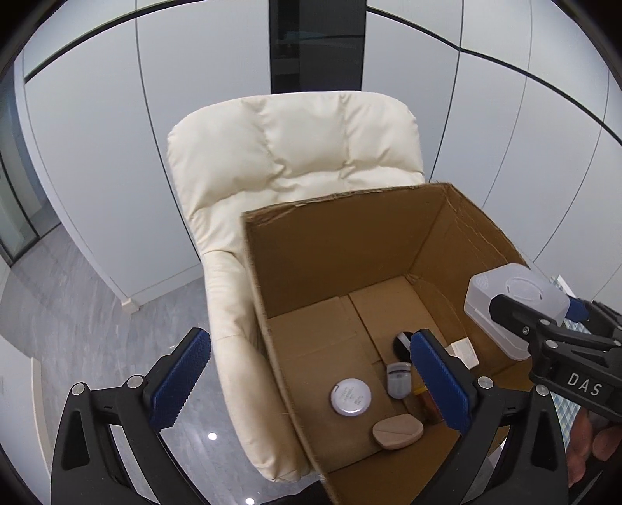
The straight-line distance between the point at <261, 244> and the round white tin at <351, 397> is 233 millimeters.
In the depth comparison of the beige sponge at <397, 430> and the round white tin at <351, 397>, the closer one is the beige sponge.
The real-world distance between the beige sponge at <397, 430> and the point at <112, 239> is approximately 922 millimeters.
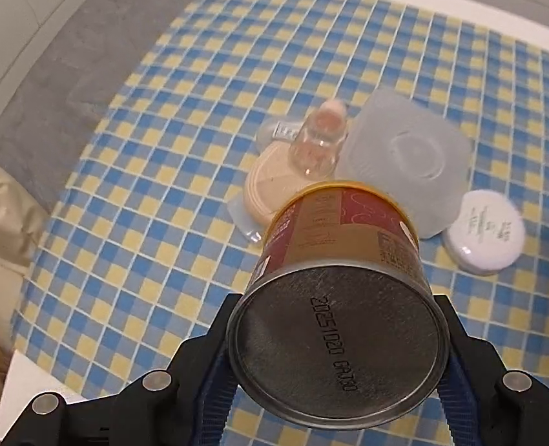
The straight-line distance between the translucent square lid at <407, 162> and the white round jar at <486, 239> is 71 millimeters.
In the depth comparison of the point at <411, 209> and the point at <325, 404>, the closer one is the point at <325, 404>.
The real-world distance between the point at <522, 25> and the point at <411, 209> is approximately 286 millimeters.
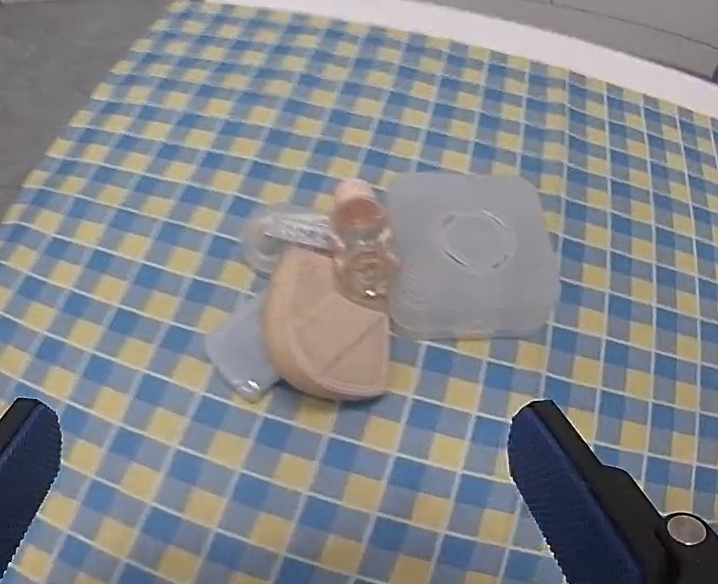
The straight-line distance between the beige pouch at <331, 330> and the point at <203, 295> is 80 millimeters.
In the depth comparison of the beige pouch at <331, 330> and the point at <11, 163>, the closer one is the beige pouch at <331, 330>.
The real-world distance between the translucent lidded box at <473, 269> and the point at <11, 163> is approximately 958 millimeters.
